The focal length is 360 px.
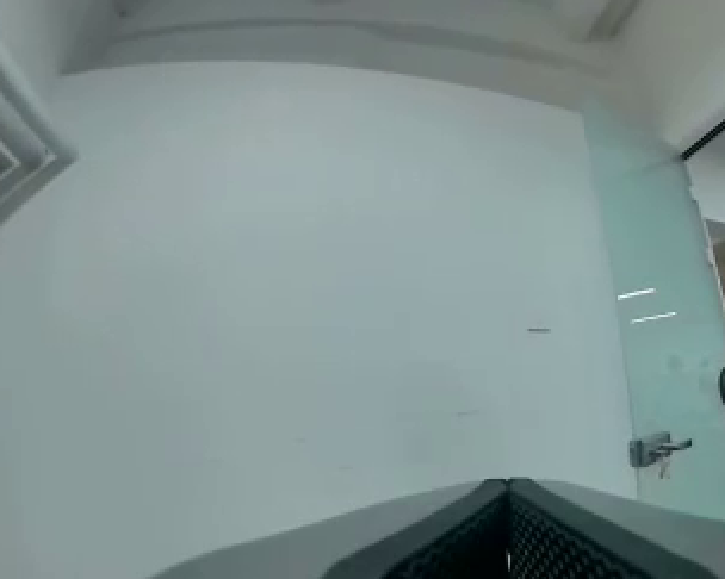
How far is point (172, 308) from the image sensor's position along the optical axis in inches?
46.28

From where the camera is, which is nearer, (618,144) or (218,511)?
(218,511)

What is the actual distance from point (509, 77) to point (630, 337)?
4.829ft

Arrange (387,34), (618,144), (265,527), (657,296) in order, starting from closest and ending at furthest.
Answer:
(265,527)
(657,296)
(618,144)
(387,34)

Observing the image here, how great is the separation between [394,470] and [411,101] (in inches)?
53.70

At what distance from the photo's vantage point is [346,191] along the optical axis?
4.197ft

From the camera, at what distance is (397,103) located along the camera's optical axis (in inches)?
55.09

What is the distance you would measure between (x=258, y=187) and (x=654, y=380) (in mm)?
1640

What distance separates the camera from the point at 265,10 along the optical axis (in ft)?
5.765

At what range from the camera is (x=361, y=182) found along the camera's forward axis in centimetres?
128.9

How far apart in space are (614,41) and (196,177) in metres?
2.676

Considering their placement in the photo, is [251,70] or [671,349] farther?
[251,70]

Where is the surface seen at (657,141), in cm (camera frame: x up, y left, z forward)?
(84.2, -147.2, 139.5)

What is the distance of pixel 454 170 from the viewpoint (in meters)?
1.305

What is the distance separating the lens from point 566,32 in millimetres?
1803

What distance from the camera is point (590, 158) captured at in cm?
133.3

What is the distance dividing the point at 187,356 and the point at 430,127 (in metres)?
1.164

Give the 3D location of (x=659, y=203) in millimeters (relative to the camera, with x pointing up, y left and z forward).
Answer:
(444, -1347, 1279)

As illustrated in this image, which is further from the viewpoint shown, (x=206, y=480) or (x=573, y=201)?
(x=573, y=201)

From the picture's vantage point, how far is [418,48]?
66.77 inches

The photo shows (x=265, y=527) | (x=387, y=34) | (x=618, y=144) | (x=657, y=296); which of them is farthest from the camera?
(x=387, y=34)

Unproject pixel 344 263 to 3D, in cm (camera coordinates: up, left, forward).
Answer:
(8.4, 5.8, 120.4)

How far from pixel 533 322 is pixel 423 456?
578 millimetres
